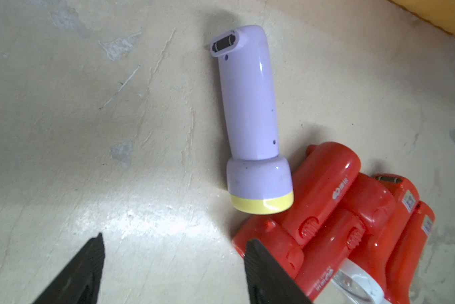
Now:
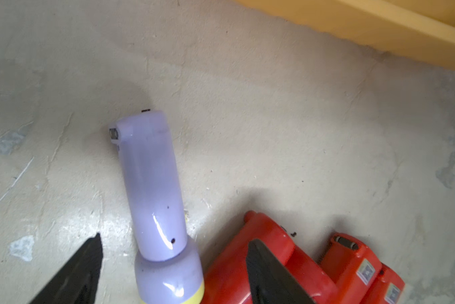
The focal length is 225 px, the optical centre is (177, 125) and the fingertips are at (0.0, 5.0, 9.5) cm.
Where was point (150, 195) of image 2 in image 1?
[256, 98]
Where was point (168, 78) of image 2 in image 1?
[253, 12]
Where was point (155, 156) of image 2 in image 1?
[261, 63]
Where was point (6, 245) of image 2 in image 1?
[108, 149]
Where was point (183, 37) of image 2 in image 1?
out of view
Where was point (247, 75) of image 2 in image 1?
[314, 21]
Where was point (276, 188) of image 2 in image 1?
[332, 127]
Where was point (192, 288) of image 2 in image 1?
[285, 188]
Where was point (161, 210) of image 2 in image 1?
[265, 113]
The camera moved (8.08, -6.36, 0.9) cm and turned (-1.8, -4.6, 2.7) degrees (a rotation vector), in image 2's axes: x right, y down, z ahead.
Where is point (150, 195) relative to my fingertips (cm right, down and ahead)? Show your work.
In image 1: (256, 98)
Lens distortion: small
With the camera's turn undone = (256, 98) rotated by (1.8, 4.6, -2.7) degrees = (276, 86)
Shift in x = 276 − 150 = 126 px
Pixels from centre = 276 − 177 = 99 px
Depth = (focal length × move right − pixels from centre × move ahead) ÷ shift = (225 × 8.08 − 99 × 0.9) ÷ 126 = (1818 − 89.1) ÷ 126 = 1728.9 ÷ 126 = 13.7 cm
Right of the camera ≈ -1.6 cm
Down from the camera ≈ 4.0 cm
From the fingertips = (right, down, depth) − fingertips = (-1.6, 4.0, 13.7) − (0.0, 5.0, 9.5) = (-1.6, -1.0, 4.2) cm
Would the fingertips close on that exact spot? no
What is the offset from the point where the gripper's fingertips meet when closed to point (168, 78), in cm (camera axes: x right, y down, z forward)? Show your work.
In image 1: (253, 12)
Lens distortion: small
With the camera's turn undone = (253, 12) rotated by (1.8, 4.6, -2.7) degrees = (269, -5)
Shift in x = 269 − 168 = 101 px
Pixels from centre = 269 − 177 = 92 px
Depth = (focal length × move right − pixels from centre × move ahead) ÷ shift = (225 × 8.08 − 92 × 0.9) ÷ 101 = (1818 − 82.8) ÷ 101 = 1735.2 ÷ 101 = 17.2 cm
Right of the camera ≈ -0.7 cm
Down from the camera ≈ -3.3 cm
From the fingertips = (right, down, depth) − fingertips = (-0.7, -3.3, 17.2) − (0.0, 5.0, 9.5) = (-0.7, -8.3, 7.7) cm
Would the fingertips close on that exact spot? no
